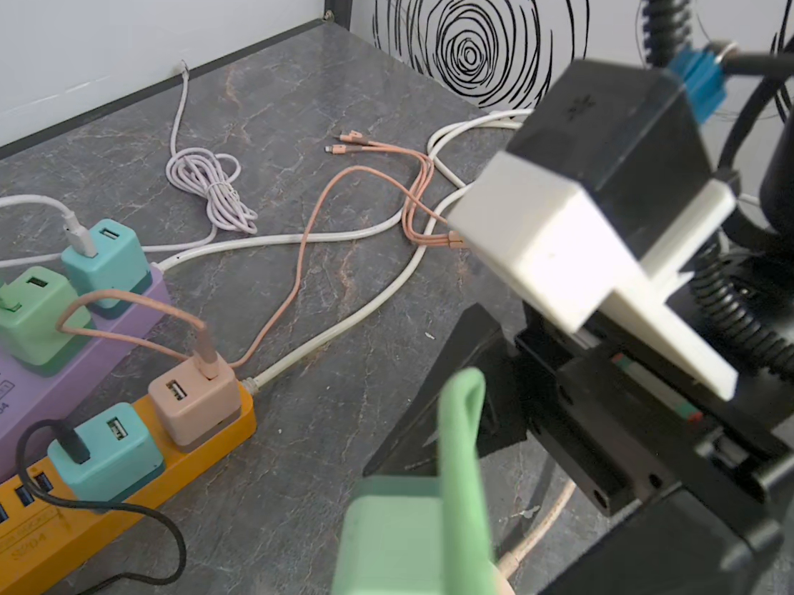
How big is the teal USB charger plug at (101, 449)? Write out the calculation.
Actual size ≈ 4.5 cm
Edge pixels: (85, 422), (129, 495)
Apparent size = √((129 - 85)² + (495 - 422)²) = 85 px
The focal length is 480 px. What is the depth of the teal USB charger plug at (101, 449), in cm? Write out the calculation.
Distance from the camera = focal length × actual size / apparent size = 480 × 4.5 / 85 = 25.4 cm
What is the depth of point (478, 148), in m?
0.57
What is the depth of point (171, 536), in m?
0.28
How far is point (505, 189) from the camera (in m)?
0.10
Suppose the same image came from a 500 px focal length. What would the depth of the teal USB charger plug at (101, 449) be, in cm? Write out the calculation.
Distance from the camera = focal length × actual size / apparent size = 500 × 4.5 / 85 = 26.5 cm
